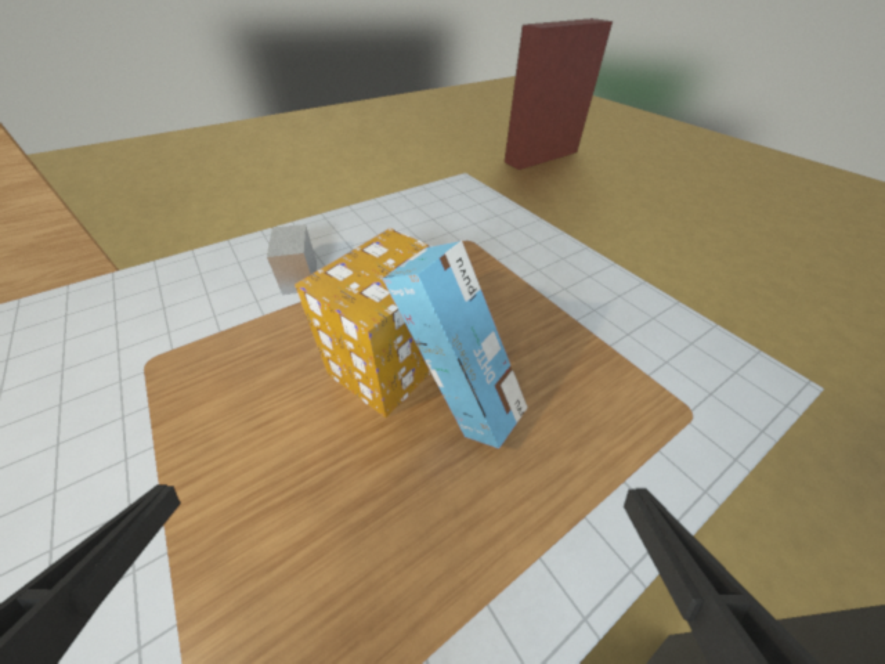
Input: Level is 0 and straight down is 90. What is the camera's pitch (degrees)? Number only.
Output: 47
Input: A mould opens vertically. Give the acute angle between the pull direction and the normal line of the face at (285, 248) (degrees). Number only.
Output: 1
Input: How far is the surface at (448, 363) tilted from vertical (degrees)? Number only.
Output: 0
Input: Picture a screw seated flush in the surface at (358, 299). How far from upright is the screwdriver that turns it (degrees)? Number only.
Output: 0
